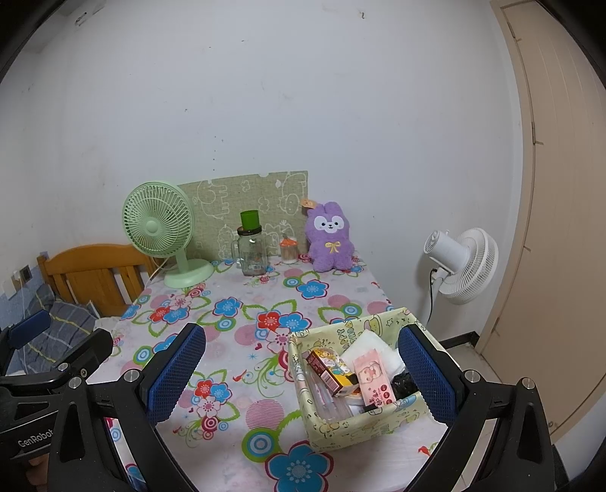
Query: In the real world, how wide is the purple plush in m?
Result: 0.121 m
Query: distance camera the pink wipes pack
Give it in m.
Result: 0.257 m
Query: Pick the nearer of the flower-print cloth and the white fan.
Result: the flower-print cloth
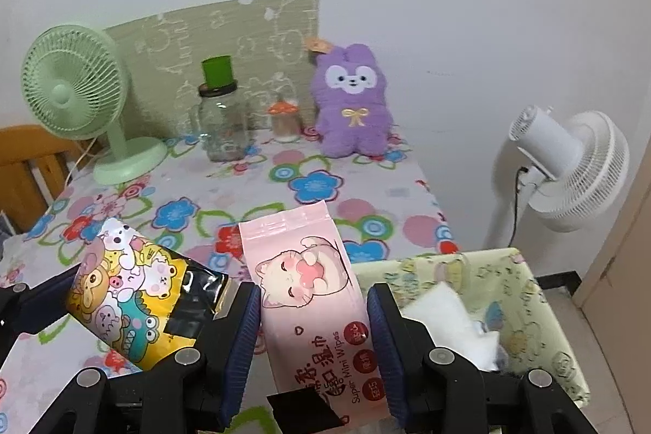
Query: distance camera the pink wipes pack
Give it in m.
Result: 0.115 m
